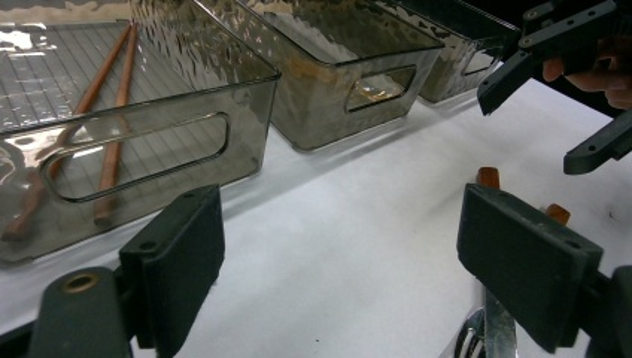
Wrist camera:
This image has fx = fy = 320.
Query: Distance, the spot at pixel (343, 57) to the spot at pixel (243, 330)?
[A] 7.0 inches [B] 12.8 inches
Result: B
Query: Tell me which of the spot at pixel (87, 42) and the spot at pixel (85, 227) is more distant from the lens.
[A] the spot at pixel (87, 42) [B] the spot at pixel (85, 227)
Result: A
Query: How much farther into the scene does the spot at pixel (364, 305) lie than the spot at pixel (243, 330)?
[A] 2.7 inches [B] 0.9 inches [C] 1.6 inches [D] 4.6 inches
Result: B
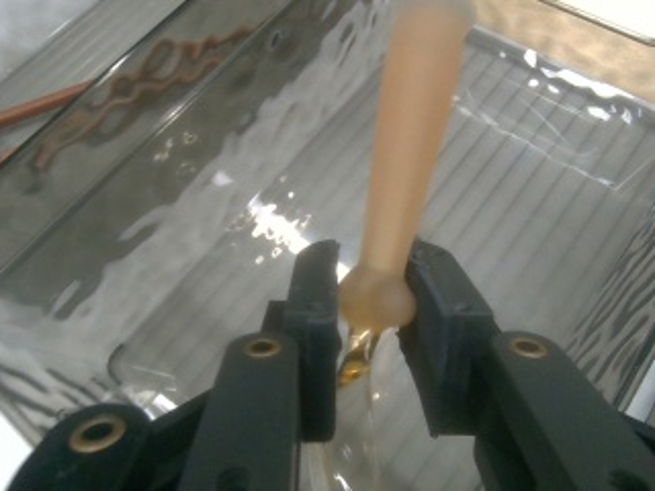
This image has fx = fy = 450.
Query: Distance, the spot at pixel (283, 107) to the spot at pixel (506, 111)?
[A] 7.6 inches [B] 4.4 inches
Result: B
Query: Tell me which of the spot at pixel (283, 107) and the spot at pixel (21, 301) is more distant from the lens.
[A] the spot at pixel (283, 107) [B] the spot at pixel (21, 301)
Result: A
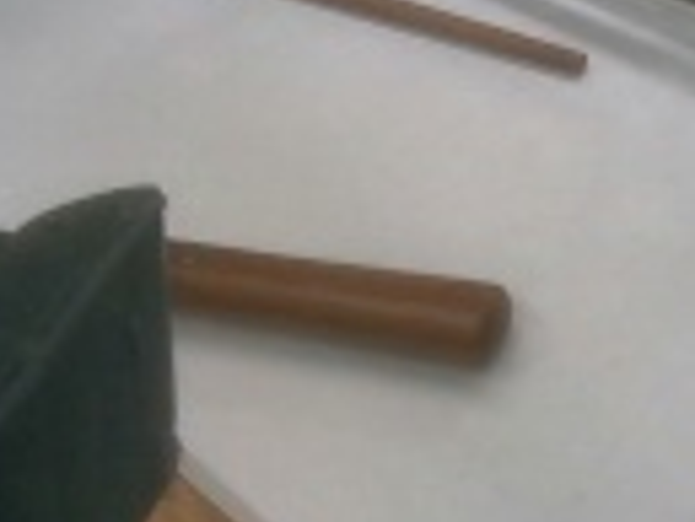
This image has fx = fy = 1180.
Query: Distance, the spot at pixel (395, 223) to the spot at pixel (395, 487)?
[A] 1.2 inches [B] 2.4 inches
Result: B
Query: Tell me which of the spot at pixel (56, 406) and the spot at pixel (557, 13) is more distant from the lens.
[A] the spot at pixel (557, 13) [B] the spot at pixel (56, 406)
Result: A
